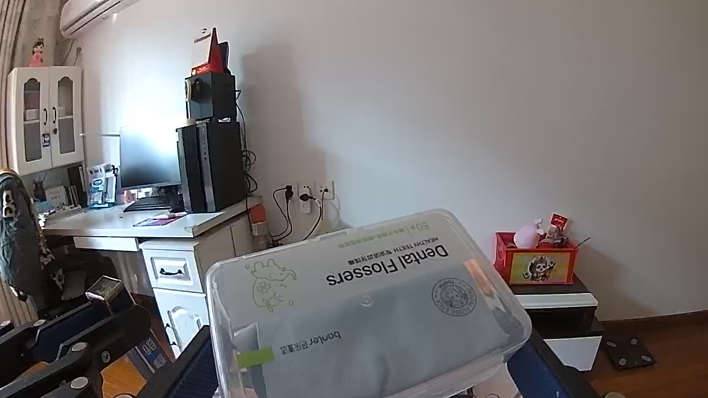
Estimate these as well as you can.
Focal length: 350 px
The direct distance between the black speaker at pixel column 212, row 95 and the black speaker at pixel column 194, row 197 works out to 0.426 meters.
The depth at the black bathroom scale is 1.267 meters.
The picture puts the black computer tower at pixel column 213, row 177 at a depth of 1.280 meters.
